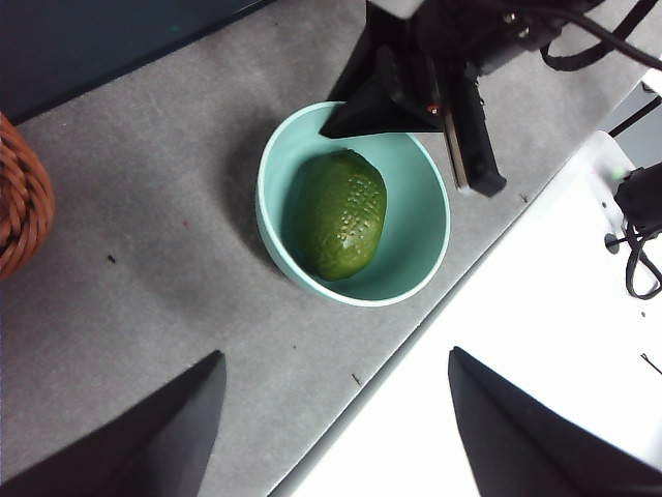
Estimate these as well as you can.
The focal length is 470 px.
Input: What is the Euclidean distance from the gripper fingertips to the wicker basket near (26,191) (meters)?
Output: My estimate: 0.147 m.
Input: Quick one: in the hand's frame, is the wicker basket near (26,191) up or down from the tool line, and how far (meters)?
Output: The up/down move of the end effector in its own frame that lines it up with the wicker basket near (26,191) is 0.028 m up.
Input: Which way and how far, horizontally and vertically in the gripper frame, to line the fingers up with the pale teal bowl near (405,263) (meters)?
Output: The gripper should go 0.040 m right and 0.038 m down.
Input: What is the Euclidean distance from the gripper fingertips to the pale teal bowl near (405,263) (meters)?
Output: My estimate: 0.170 m.
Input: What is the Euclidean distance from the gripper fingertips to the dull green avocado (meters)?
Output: My estimate: 0.146 m.
